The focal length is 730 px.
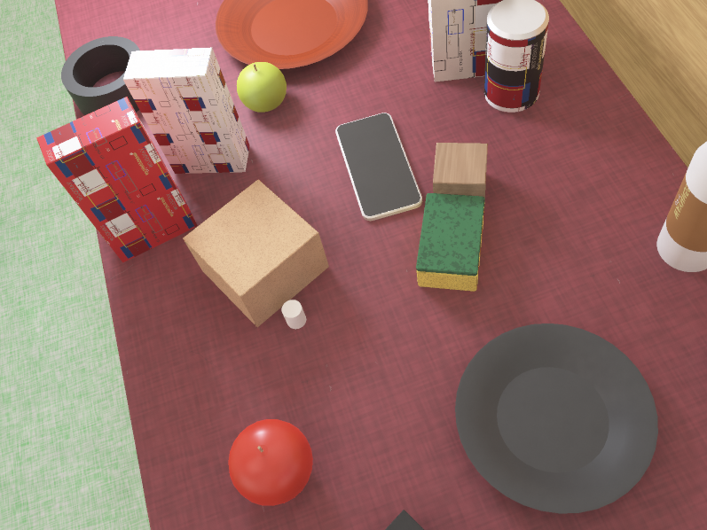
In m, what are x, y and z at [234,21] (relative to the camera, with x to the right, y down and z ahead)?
(-0.164, -0.335, 1.006)

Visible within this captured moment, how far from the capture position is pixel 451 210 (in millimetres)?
773

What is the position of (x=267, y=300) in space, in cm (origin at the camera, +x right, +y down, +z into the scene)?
(-8.9, 3.7, 75.6)

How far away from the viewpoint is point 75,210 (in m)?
2.004

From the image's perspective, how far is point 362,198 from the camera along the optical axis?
2.737ft

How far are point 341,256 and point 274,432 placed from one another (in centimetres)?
23.2

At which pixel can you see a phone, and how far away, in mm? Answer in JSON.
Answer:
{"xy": [378, 167], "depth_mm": 854}

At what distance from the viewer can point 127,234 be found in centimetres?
80.7

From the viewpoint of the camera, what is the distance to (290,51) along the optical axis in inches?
38.39

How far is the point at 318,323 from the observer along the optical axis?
77.0 centimetres

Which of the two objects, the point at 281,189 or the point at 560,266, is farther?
the point at 281,189

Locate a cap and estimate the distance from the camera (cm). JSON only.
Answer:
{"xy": [294, 314], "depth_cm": 74.8}

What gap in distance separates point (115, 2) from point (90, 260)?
973mm

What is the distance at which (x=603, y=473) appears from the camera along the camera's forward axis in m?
0.647

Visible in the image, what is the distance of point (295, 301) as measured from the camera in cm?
75.5

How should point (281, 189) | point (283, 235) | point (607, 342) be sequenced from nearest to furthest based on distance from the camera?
point (607, 342) < point (283, 235) < point (281, 189)

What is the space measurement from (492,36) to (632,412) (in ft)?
1.367

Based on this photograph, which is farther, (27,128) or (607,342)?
(27,128)

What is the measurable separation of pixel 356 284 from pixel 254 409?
0.556 ft

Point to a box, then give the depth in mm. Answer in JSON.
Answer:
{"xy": [118, 179], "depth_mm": 740}
